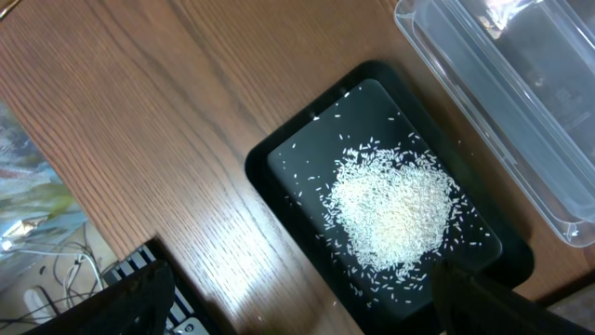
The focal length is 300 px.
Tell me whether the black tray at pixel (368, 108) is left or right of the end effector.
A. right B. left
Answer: A. right
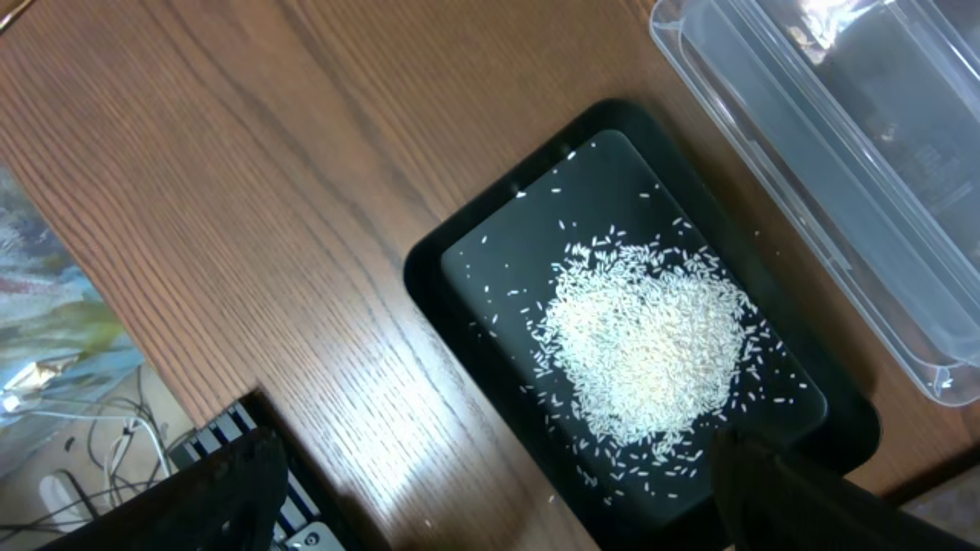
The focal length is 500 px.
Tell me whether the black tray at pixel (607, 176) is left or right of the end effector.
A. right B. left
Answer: A. right
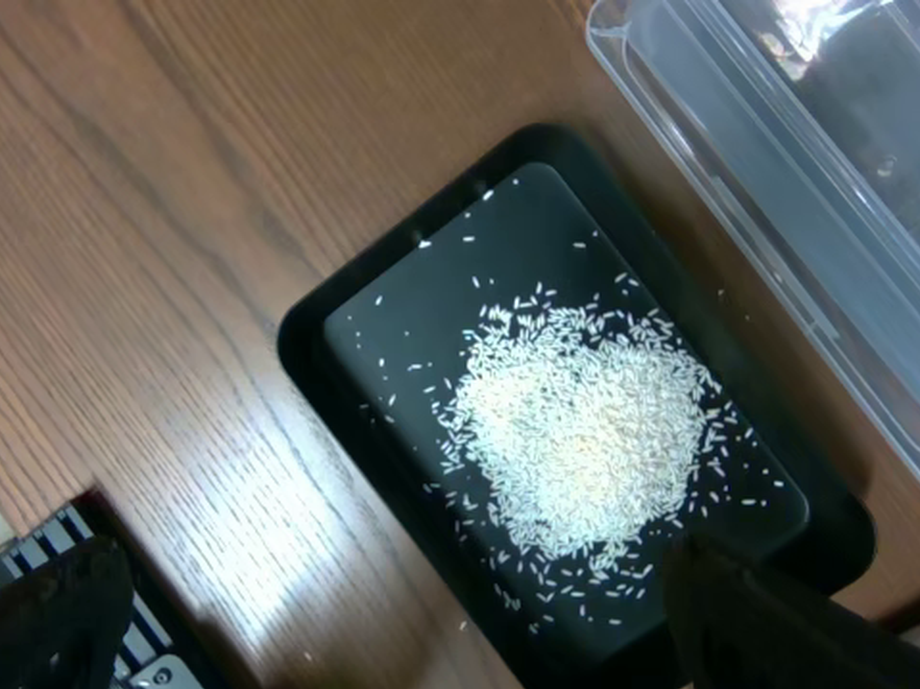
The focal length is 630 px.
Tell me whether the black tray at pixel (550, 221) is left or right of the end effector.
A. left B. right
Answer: B. right
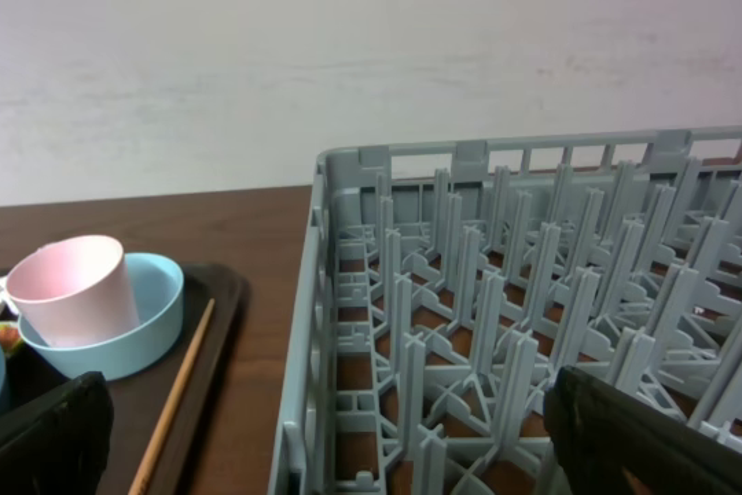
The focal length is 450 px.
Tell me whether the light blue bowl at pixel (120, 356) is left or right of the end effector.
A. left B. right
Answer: A. left
